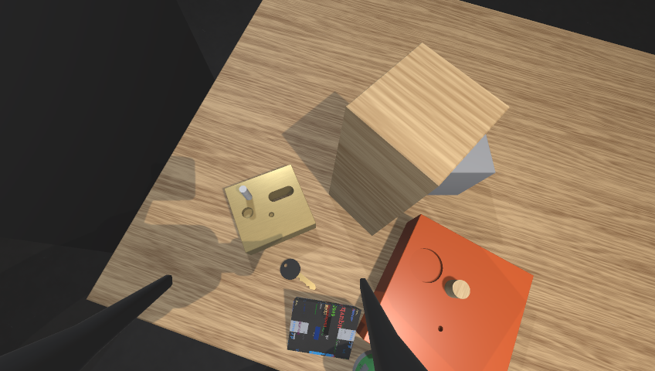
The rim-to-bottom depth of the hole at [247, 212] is 8 mm.
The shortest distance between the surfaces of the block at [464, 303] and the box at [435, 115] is 21 mm.
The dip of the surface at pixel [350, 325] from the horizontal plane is 40 degrees.
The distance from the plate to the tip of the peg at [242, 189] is 30 mm.
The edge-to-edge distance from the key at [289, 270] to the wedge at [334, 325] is 11 mm.
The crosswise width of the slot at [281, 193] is 13 mm.
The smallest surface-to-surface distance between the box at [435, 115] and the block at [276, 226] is 34 mm.
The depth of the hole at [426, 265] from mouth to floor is 5 mm.
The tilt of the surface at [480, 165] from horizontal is 0 degrees.
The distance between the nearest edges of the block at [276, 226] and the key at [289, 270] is 22 mm.
